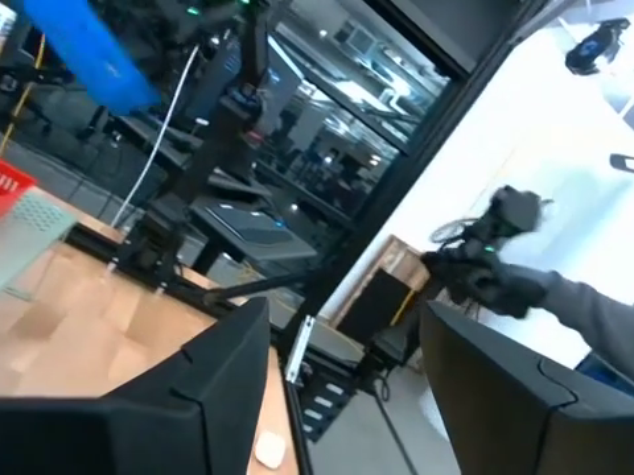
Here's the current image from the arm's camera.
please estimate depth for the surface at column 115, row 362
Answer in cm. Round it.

Approximately 63 centimeters.

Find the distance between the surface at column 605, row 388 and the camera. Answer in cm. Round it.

Approximately 6 centimeters.

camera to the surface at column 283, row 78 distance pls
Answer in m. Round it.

Approximately 1.69 meters.

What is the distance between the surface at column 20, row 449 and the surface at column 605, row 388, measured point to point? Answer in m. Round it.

Approximately 0.07 meters.

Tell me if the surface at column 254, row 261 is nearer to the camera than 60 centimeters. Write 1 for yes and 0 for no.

0

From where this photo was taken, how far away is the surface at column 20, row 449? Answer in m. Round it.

Approximately 0.04 meters.

